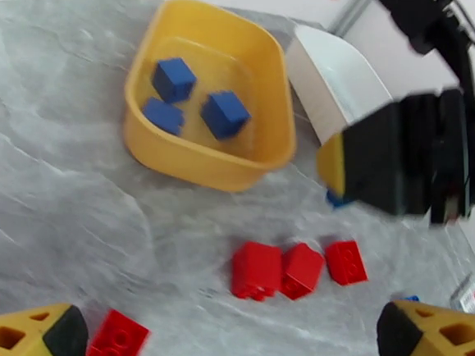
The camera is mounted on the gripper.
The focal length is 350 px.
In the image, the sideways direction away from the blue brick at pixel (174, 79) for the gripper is right.
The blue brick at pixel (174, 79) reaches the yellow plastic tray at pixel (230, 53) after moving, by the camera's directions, 0.06 meters to the right, 0.06 meters up and 0.11 meters forward.
